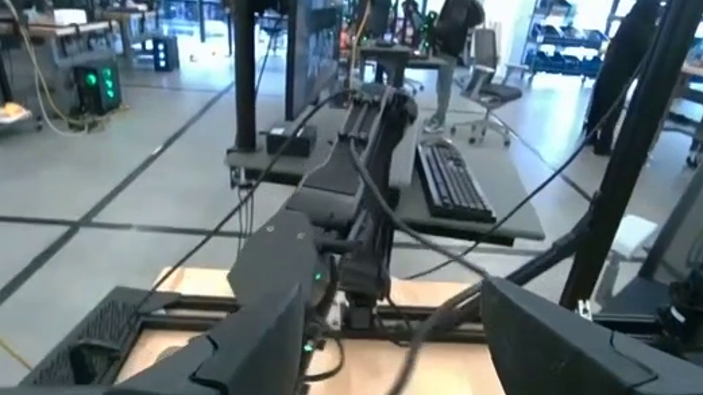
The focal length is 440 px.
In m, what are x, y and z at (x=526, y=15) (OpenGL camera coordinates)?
(1.939, 2.012, -4.903)

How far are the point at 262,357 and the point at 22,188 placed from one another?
357.0cm

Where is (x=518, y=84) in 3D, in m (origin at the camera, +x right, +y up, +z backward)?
(1.939, 1.310, -5.120)

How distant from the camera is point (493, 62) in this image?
444.5 centimetres

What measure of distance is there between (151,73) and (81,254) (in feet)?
13.077

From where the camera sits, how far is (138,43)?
213.06 inches

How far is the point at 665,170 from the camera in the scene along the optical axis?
3906mm

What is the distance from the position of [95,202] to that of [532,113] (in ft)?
13.877

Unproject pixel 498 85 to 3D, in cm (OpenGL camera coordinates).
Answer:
(154.2, 117.1, -463.5)

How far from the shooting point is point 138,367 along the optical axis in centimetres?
64.0

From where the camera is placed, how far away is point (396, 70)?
348.9cm

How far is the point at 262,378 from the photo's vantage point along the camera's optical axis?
72mm

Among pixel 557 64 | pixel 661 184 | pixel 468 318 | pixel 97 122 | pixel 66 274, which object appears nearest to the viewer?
pixel 468 318

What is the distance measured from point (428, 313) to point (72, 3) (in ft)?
16.726

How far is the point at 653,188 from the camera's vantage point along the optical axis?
3508 millimetres

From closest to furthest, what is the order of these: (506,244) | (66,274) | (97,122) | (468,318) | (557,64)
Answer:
1. (468,318)
2. (506,244)
3. (66,274)
4. (97,122)
5. (557,64)

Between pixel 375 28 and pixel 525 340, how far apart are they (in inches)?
144.08

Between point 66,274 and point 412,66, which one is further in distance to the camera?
point 412,66

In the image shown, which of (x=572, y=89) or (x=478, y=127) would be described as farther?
(x=572, y=89)

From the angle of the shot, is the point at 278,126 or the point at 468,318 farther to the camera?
the point at 278,126

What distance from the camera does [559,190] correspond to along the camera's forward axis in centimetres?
348.4

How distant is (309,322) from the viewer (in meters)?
0.364

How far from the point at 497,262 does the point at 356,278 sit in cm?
192.6
